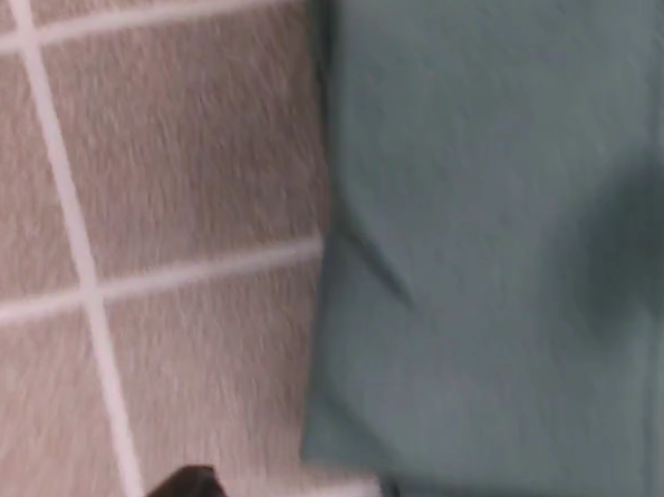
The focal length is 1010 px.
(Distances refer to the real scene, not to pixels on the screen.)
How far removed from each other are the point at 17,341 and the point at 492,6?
0.093 metres

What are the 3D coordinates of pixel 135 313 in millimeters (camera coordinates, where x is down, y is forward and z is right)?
(11, 167, -31)

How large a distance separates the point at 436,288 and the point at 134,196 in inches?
1.99

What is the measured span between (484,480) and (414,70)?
2.68 inches

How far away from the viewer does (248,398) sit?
165 mm

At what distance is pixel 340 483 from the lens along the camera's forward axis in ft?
0.537

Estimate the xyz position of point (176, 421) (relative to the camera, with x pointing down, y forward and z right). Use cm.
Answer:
(2.8, 16.5, -2.5)

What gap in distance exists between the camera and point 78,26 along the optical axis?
0.169 m

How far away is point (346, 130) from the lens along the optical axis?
0.165 metres

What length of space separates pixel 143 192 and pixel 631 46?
8.3 cm

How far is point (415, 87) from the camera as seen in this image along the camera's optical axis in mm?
165

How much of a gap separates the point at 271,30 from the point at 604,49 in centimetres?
5.4

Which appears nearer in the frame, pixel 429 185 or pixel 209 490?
pixel 209 490

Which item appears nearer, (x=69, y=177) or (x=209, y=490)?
(x=209, y=490)

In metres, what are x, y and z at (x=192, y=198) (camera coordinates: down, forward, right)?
(-0.008, 0.167, -0.022)

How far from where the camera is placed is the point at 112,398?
0.545 feet

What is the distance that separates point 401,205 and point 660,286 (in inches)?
1.75

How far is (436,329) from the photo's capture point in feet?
0.534

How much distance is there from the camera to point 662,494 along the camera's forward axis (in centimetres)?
15.9

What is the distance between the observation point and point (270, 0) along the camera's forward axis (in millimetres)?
168

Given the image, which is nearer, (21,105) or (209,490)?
(209,490)
